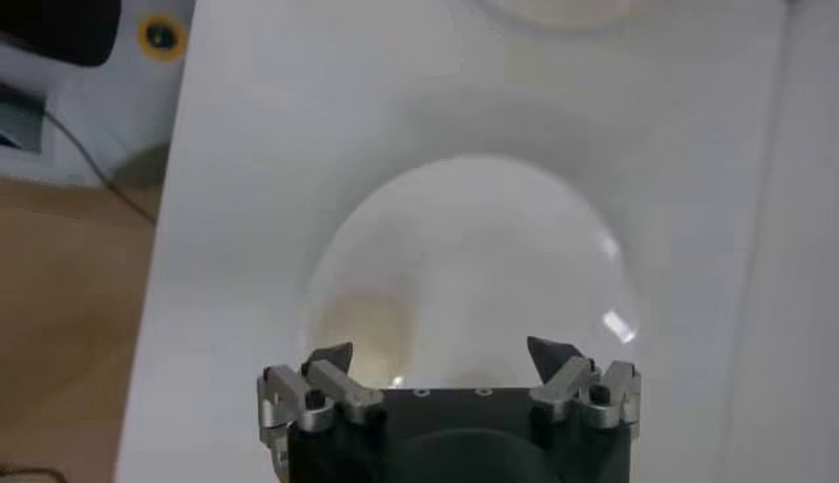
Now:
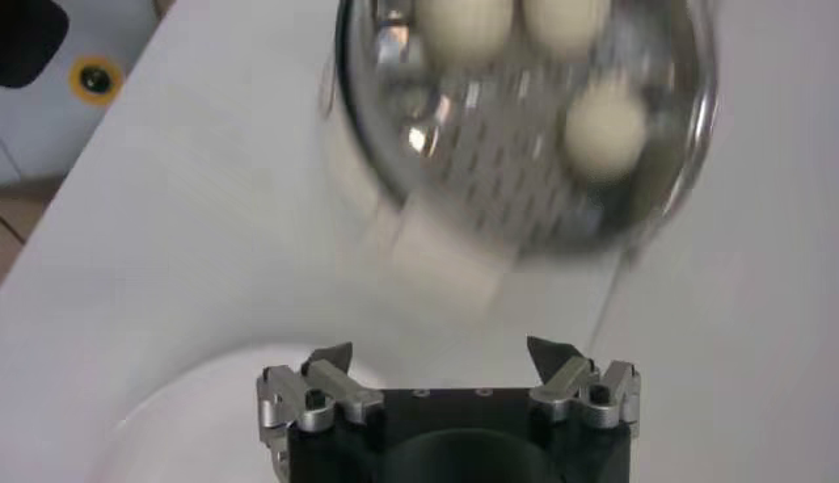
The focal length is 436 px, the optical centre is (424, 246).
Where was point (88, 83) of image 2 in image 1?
[155, 40]
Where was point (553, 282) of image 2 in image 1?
[711, 58]
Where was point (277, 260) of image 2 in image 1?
[414, 86]
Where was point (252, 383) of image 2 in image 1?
[426, 218]
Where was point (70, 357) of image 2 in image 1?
[249, 221]
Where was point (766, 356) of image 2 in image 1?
out of view
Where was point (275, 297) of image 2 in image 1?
[423, 126]
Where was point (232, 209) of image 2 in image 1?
[355, 39]
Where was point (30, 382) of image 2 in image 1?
[224, 250]
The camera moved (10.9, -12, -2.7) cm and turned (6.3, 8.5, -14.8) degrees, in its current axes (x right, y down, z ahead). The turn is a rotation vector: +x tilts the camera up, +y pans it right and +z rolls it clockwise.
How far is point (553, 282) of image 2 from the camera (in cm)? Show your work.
In image 1: (711, 58)
Lens distortion: small
Without the rotation = (711, 58) rotated by (-6.3, -8.5, 14.8) degrees = (647, 187)
Parallax in y = 187 - 282 = -95 px
Pixels from centre = 187 - 246 = -59 px
Depth = (focal length · move down - pixels from centre · move ahead) / parallax = (436 · (-12) - (-59) · (-2.7)) / (-95) = (-5232 - 159.3) / (-95) = -5391.3 / (-95) = 56.8 cm
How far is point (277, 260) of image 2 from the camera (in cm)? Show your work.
In image 1: (414, 86)
Lens distortion: small
Without the rotation = (414, 86) rotated by (-6.3, -8.5, 14.8) degrees = (385, 132)
Parallax in y = 132 - 260 = -128 px
Pixels from centre = 132 - 246 = -114 px
Depth = (focal length · move down - pixels from centre · move ahead) / parallax = (436 · (-12) - (-114) · (-2.7)) / (-128) = (-5232 - 307.8) / (-128) = -5539.8 / (-128) = 43.3 cm
